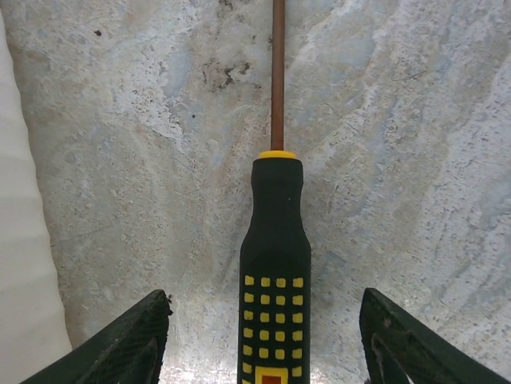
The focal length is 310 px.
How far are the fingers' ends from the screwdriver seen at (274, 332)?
0.9 centimeters
